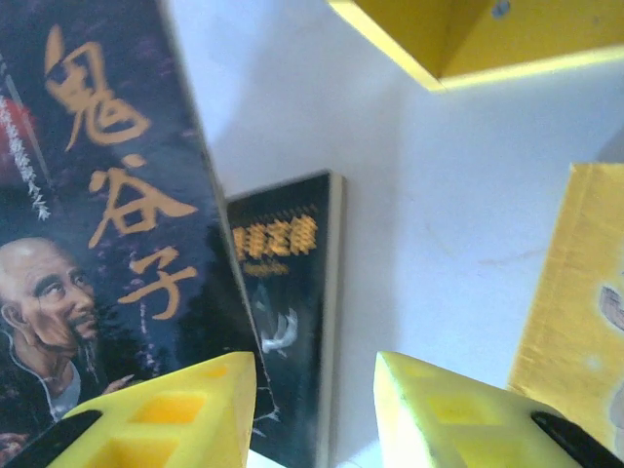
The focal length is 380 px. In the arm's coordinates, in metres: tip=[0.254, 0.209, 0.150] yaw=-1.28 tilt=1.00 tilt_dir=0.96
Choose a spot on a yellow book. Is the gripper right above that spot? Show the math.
Yellow book: at (568, 368)
Going straight down, the gripper lands at: (509, 353)
Gap right in the image ≈ 0.028 m
Gap up in the image ≈ -0.005 m
Image right, in the arm's axes = (cos(yaw), sin(yaw)) = (cos(-1.28), sin(-1.28)) = (0.287, -0.958)
Image up, in the arm's axes = (-sin(yaw), cos(yaw)) = (0.958, 0.287)
Move = gap right × image right + gap up × image up = 0.028 × (0.287, -0.958) + (-0.005) × (0.958, 0.287) = (0.003, -0.028) m
Target = tip + move = (0.254, 0.209) + (0.003, -0.028) = (0.257, 0.181) m
Length of the move = √(0.003² + (-0.028)²) = 0.028 m
Lined up (within 0.02 m)? 0.028 ≥ 0.02, so no
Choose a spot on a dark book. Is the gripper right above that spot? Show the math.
Dark book: at (287, 223)
Going straight down, the gripper lands at: (509, 353)
Gap right in the image ≈ -0.150 m
Gap up in the image ≈ 0.094 m
Image right, in the arm's axes = (cos(yaw), sin(yaw)) = (cos(-1.28), sin(-1.28)) = (0.287, -0.958)
Image up, in the arm's axes = (-sin(yaw), cos(yaw)) = (0.958, 0.287)
Move = gap right × image right + gap up × image up = -0.150 × (0.287, -0.958) + 0.094 × (0.958, 0.287) = (0.047, 0.171) m
Target = tip + move = (0.254, 0.209) + (0.047, 0.171) = (0.301, 0.380) m
Length of the move = √(0.047² + 0.171²) = 0.177 m
Lined up (within 0.02 m)? 0.177 ≥ 0.02, so no
